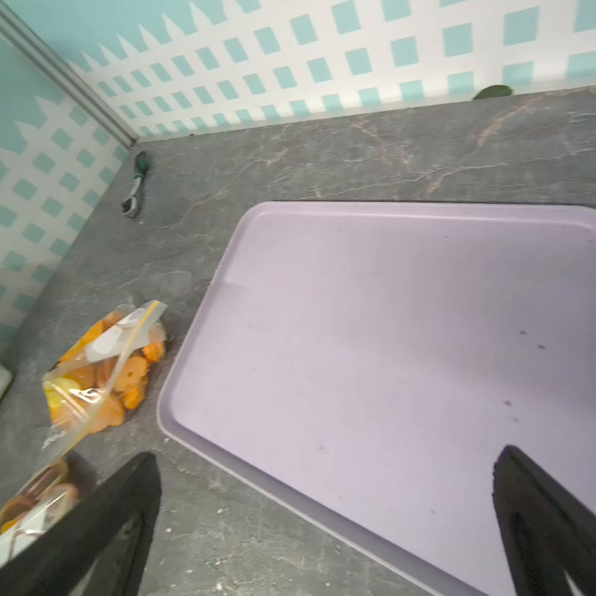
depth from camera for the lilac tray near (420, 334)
11.2 inches.
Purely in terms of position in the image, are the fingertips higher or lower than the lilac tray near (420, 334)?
Lower.
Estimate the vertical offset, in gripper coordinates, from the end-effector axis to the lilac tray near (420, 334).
Down 2.8 inches.
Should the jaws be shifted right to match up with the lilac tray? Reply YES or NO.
YES.
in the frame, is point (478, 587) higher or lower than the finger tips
Lower.
